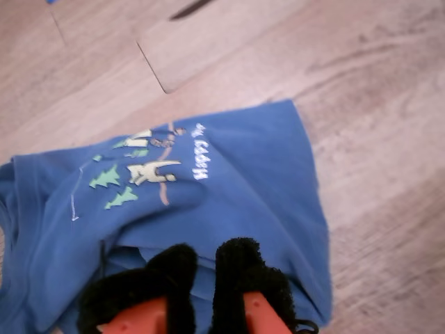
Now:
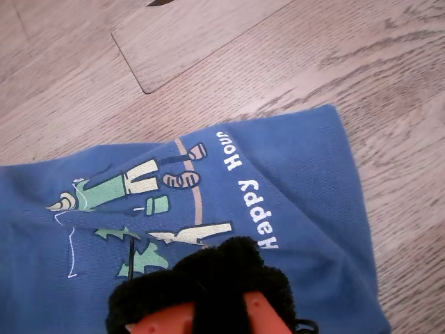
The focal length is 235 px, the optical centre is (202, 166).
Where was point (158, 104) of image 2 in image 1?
[176, 101]
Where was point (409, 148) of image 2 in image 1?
[373, 137]
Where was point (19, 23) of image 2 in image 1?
[56, 30]
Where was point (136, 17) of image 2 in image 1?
[158, 29]
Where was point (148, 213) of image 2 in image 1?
moved
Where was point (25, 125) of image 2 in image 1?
[65, 117]
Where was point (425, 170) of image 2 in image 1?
[384, 154]
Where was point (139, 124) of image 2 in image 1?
[160, 117]
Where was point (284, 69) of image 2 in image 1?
[277, 74]
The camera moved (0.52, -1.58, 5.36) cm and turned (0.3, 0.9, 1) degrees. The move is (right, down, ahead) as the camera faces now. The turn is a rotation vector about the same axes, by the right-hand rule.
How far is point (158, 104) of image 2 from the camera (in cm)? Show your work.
Match in image 1: (176, 101)
Lens distortion: small
Corrected for the turn = (176, 101) rotated by (-0.3, -0.9, -1) degrees = (171, 103)
Parallax in x = 171 − 158 = 13 px
Pixels from centre = 171 − 202 = -31 px
Depth = (focal length × move right − pixels from centre × move ahead) ÷ parallax = (235 × 0.52 − (-31) × 5.36) ÷ 13 = (122.2 − (-166.16)) ÷ 13 = 288.36 ÷ 13 = 22.2 cm
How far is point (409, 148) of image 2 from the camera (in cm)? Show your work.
Match in image 1: (373, 137)
Lens distortion: small
Corrected for the turn = (373, 137) rotated by (-0.3, -0.9, -1) degrees = (367, 136)
Parallax in x = 367 − 409 = -42 px
Pixels from centre = 367 − 202 = 165 px
Depth = (focal length × move right − pixels from centre × move ahead) ÷ parallax = (235 × 0.52 − 165 × 5.36) ÷ (-42) = (122.2 − 884.4) ÷ (-42) = -762.2 ÷ (-42) = 18.1 cm
